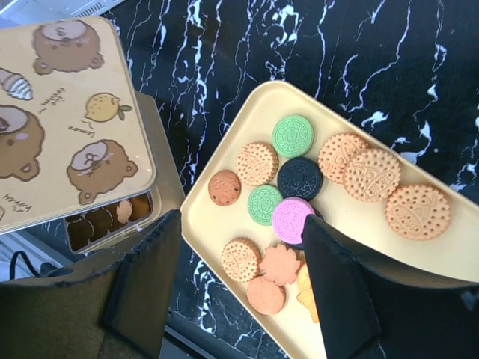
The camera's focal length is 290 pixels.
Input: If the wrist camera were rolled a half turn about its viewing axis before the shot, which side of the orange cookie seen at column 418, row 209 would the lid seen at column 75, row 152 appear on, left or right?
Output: right
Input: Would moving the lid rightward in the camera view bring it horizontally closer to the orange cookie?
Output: yes
